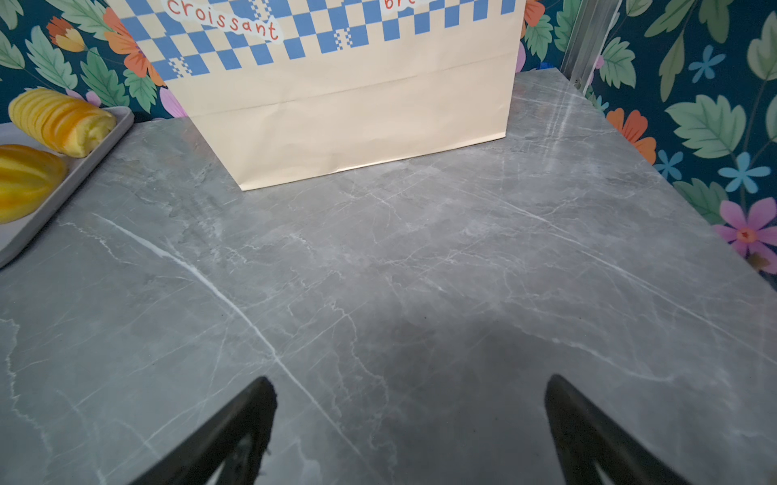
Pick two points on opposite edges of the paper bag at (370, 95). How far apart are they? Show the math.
Physical size ≈ 27.9 cm
Edges: (175, 95), (510, 95)
Size in pixels = 510 - 175 = 335 px
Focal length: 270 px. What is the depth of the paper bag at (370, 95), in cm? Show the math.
Depth = focal length × physical size / size in pixels = 270 × 27.9 / 335 = 22.5 cm
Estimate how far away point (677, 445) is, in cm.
13.2
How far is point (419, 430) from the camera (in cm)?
14.4
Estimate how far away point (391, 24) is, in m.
0.196
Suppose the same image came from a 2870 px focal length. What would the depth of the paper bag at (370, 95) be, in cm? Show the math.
Depth = focal length × physical size / size in pixels = 2870 × 27.9 / 335 = 239.0 cm
